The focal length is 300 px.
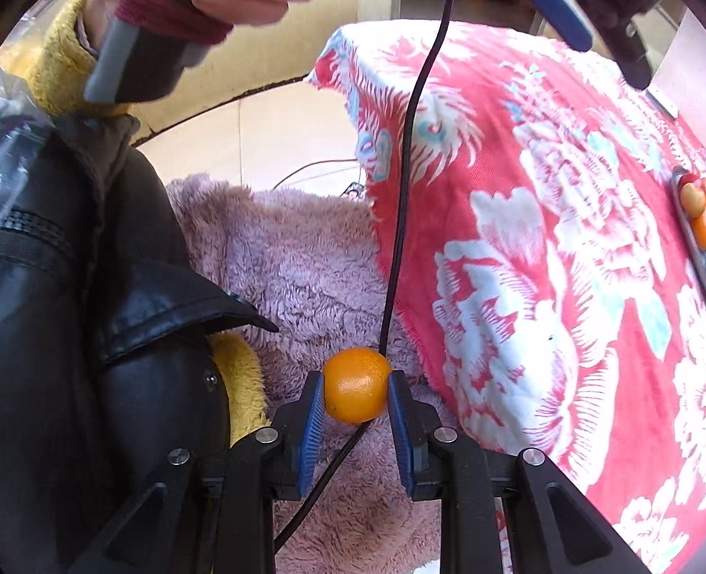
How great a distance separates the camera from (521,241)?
0.110 m

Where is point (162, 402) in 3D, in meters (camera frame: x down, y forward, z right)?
(0.047, 0.097, -0.079)

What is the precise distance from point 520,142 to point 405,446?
0.525ft

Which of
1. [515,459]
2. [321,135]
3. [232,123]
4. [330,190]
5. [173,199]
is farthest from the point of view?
[232,123]

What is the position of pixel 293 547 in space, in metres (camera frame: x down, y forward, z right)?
(0.159, 0.125, -0.038)

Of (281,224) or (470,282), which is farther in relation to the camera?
(281,224)

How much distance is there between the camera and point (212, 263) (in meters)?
0.176

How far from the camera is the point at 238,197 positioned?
0.186m

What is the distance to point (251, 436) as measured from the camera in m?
0.074

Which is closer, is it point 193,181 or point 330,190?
point 193,181

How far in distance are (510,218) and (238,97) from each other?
126.8 centimetres

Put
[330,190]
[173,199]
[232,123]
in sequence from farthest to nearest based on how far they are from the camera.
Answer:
[232,123] > [330,190] > [173,199]

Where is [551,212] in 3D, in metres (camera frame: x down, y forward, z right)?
(-0.037, 0.114, 0.094)

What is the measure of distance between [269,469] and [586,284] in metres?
0.141

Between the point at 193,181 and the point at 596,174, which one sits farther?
the point at 193,181

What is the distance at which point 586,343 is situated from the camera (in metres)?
0.093

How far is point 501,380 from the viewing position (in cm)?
10.5

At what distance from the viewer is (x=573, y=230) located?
0.110m

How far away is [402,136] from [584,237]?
0.359ft

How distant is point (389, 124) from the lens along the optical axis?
158 millimetres

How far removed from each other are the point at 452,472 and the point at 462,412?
8.9 cm

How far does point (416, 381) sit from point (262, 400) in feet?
0.320

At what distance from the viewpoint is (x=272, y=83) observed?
95.3 cm
